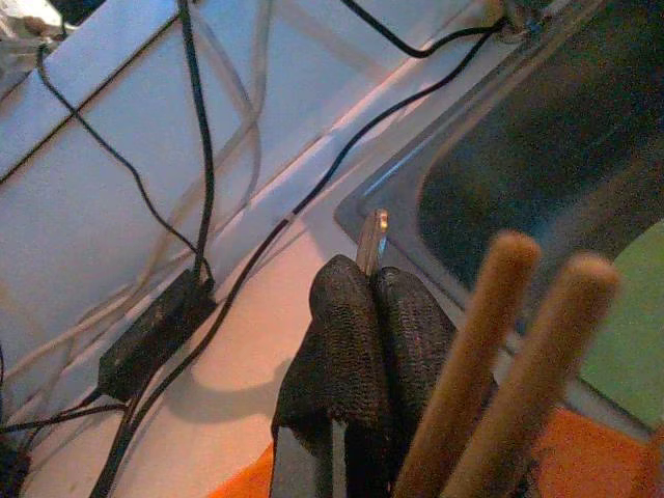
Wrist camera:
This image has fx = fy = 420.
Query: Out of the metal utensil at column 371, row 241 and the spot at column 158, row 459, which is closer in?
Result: The metal utensil at column 371, row 241, I think.
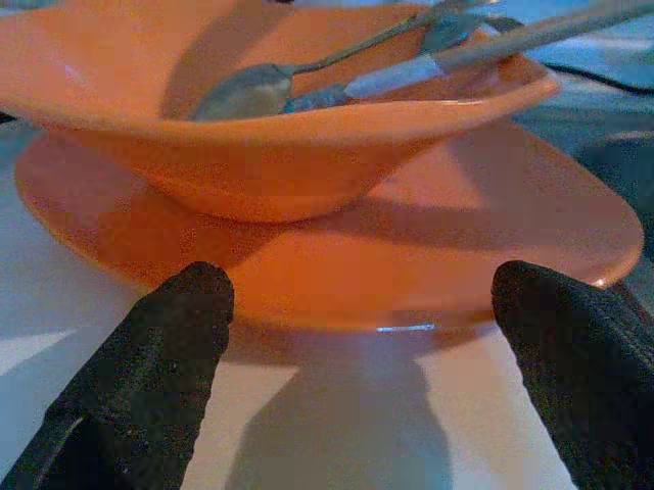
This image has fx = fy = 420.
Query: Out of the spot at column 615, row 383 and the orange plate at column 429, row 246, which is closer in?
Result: The spot at column 615, row 383, I think.
